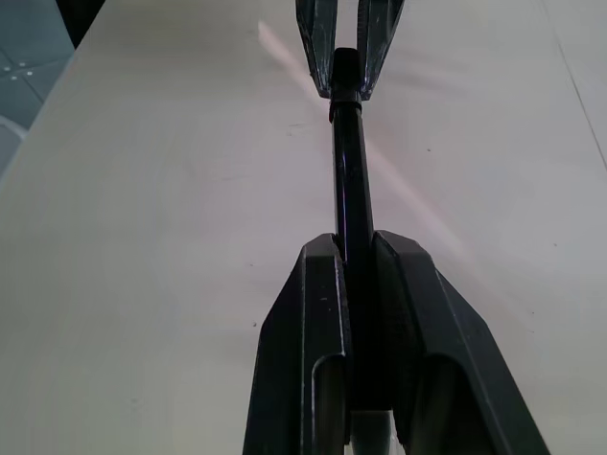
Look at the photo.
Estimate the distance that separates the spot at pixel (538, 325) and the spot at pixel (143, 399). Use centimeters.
20.7 cm
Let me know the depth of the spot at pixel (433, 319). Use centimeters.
6.1 cm
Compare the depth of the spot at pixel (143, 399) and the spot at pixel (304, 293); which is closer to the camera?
the spot at pixel (304, 293)
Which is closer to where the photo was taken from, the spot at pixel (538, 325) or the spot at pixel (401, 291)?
the spot at pixel (401, 291)
